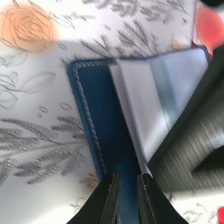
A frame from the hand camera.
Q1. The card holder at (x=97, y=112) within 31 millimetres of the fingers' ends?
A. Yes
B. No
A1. B.

